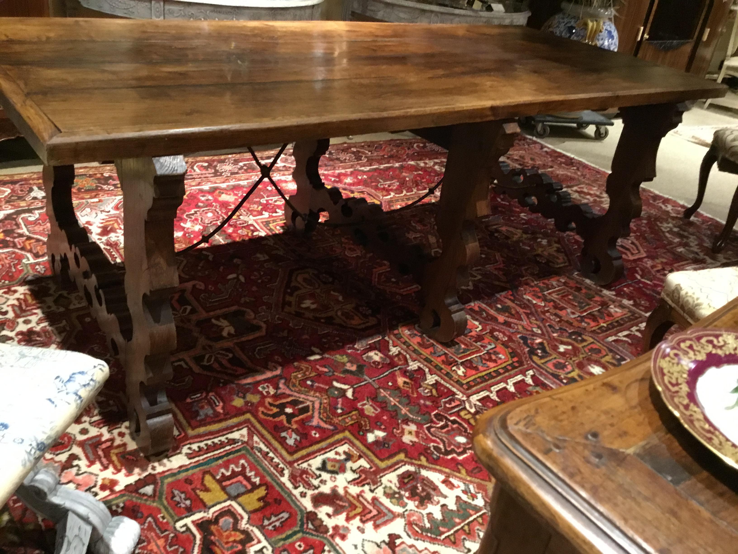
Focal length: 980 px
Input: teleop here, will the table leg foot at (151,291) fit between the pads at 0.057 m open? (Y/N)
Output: N
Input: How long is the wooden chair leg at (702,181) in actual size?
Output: Approximately 0.34 m
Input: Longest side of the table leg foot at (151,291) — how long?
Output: Approximately 0.80 m
